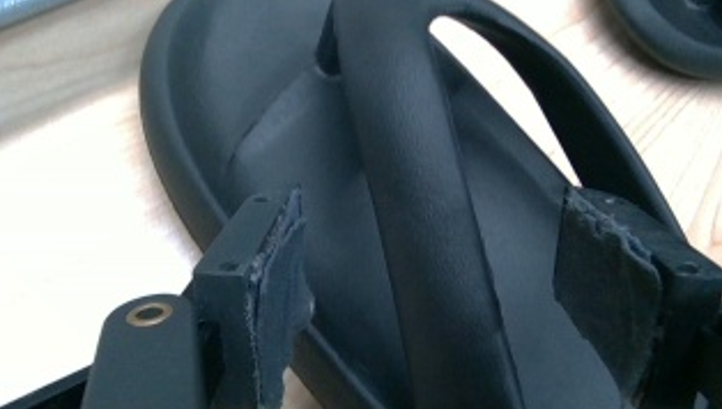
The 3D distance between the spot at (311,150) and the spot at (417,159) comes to 5.7cm.
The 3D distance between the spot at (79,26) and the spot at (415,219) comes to 15.3cm.
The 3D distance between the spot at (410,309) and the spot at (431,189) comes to 2.7cm.
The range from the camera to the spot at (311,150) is 16.3cm.
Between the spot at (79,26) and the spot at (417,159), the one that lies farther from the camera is the spot at (79,26).
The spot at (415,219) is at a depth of 11.0cm.
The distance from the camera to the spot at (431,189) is 11.0cm.
